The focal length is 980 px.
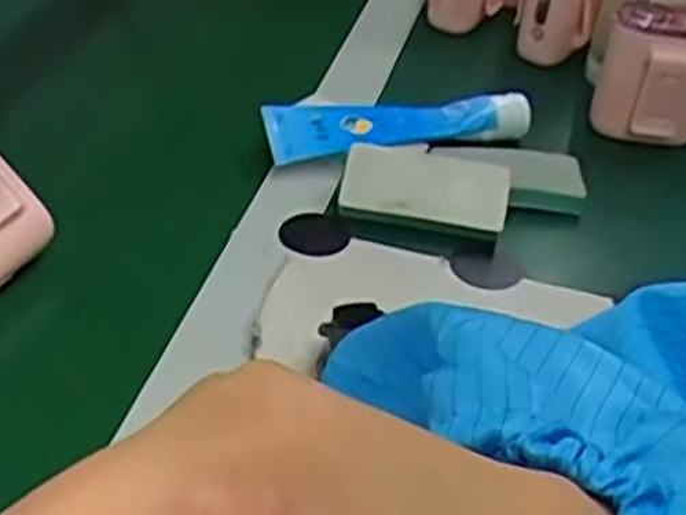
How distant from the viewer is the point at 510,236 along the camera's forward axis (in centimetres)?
54.6

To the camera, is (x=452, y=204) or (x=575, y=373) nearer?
(x=575, y=373)

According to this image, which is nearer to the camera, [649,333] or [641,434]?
[641,434]

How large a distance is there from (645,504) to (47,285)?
40.4 cm

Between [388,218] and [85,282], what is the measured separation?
1.193ft

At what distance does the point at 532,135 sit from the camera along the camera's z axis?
0.590 metres

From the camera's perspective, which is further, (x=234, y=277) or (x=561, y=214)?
(x=561, y=214)

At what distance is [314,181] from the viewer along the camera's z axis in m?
0.568

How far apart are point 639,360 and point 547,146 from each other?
0.978 ft

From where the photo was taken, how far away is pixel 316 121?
0.593 meters

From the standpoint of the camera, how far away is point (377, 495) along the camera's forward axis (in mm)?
128

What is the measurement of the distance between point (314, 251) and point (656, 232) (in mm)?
293

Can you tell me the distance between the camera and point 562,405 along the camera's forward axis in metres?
0.210

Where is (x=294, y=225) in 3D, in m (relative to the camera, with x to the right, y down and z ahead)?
(-0.026, -0.018, 0.538)

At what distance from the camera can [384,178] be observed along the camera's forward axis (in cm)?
52.7

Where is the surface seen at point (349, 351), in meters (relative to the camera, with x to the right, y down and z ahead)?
(0.002, 0.027, 0.277)

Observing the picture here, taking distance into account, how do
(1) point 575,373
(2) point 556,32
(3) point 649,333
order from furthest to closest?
(2) point 556,32 > (3) point 649,333 > (1) point 575,373

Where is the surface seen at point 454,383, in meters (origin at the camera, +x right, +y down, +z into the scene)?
(0.023, 0.026, 0.203)

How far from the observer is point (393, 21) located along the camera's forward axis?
758 mm

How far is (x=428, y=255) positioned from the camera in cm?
51.8

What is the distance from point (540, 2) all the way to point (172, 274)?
0.343m

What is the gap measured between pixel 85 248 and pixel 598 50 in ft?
1.417

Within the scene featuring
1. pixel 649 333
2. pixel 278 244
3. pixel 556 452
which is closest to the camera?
pixel 556 452
